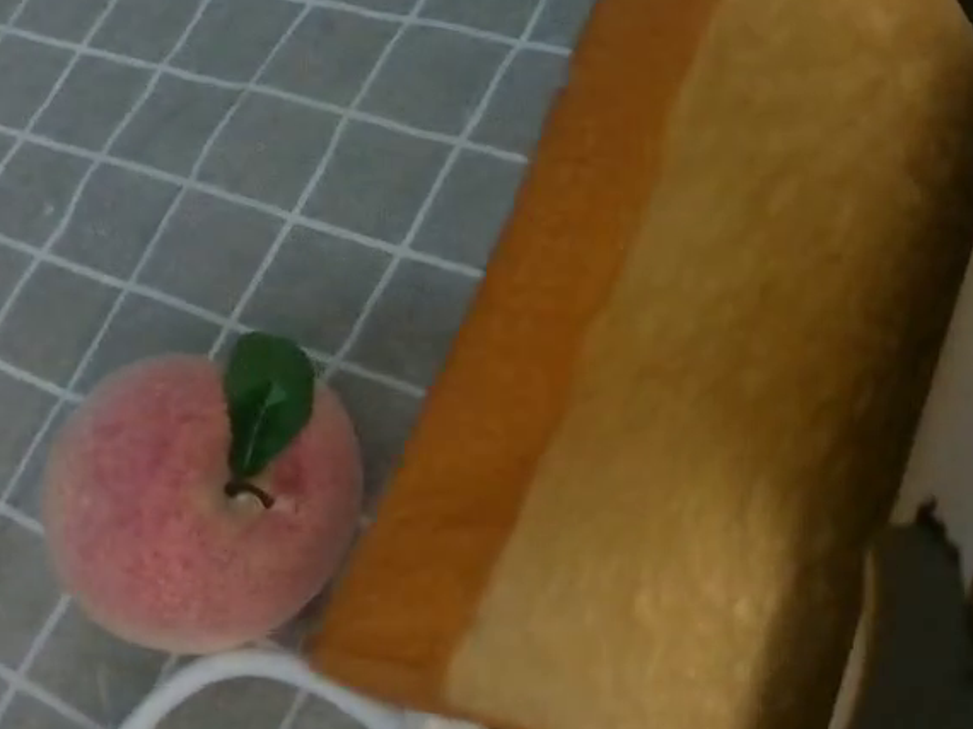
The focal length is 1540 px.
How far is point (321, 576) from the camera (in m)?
0.40
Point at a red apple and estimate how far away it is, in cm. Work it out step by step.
Pixel: (193, 548)
Opposite edges: (164, 650), (225, 394)
Size in pixels = √((225 - 164)² + (650 - 394)²) = 263 px
Physical size ≈ 6.5 cm
Depth = focal length × physical size / size in pixels = 1540 × 6.5 / 263 = 38.1 cm
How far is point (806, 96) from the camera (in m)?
0.18
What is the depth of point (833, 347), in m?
0.19
